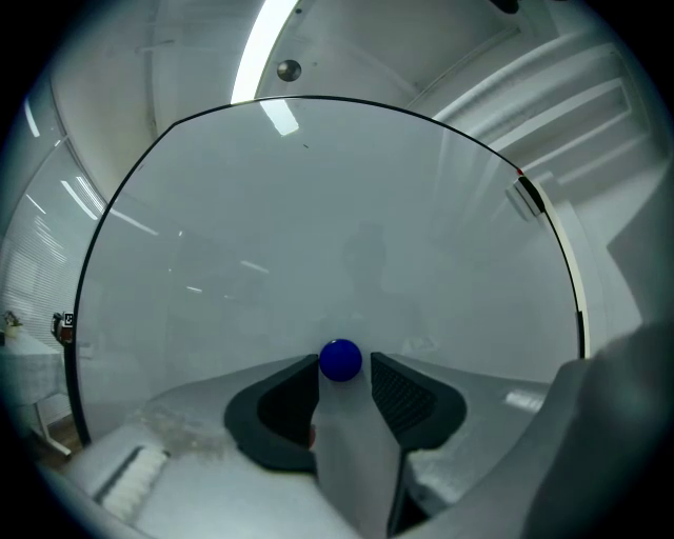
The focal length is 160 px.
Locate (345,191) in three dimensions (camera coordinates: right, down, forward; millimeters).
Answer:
(7, -85, 158)

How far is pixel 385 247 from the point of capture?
14.2 cm

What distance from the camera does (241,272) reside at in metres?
0.119

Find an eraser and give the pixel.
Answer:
(527,196)

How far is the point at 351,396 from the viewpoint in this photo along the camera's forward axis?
3.91 inches

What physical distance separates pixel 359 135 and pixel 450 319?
11.03 inches

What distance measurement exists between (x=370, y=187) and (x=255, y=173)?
13.4 centimetres

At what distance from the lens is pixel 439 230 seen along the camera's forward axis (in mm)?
158

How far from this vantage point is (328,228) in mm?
140

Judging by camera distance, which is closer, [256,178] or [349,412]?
[349,412]

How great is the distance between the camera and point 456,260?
0.149 metres

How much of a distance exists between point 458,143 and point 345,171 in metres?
0.351

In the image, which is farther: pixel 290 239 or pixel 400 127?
pixel 400 127

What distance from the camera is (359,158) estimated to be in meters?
0.182

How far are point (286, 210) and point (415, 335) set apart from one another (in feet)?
0.527

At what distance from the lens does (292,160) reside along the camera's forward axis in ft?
0.548

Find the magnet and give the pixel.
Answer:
(340,360)

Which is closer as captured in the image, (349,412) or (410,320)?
(349,412)

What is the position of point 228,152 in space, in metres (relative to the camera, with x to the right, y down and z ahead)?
(-0.158, -0.169, 0.166)
